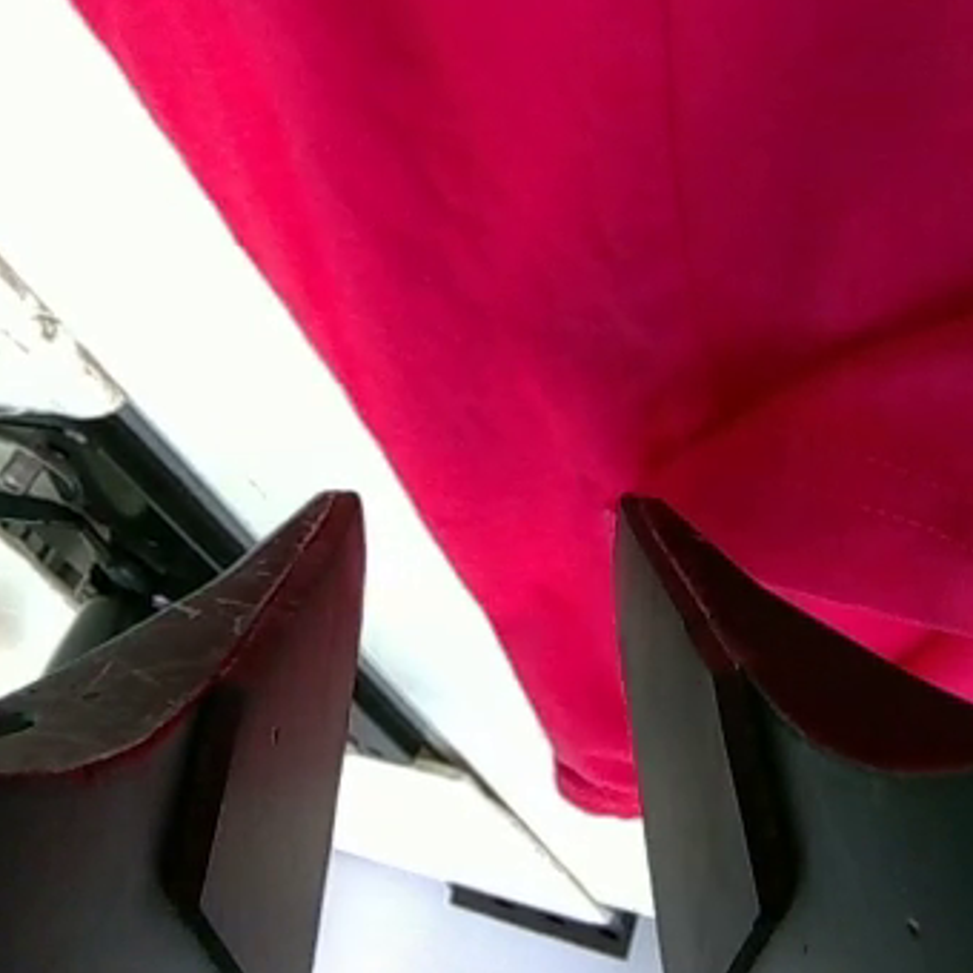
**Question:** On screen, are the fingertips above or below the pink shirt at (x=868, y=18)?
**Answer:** below

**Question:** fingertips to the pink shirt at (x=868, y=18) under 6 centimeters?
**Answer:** nope

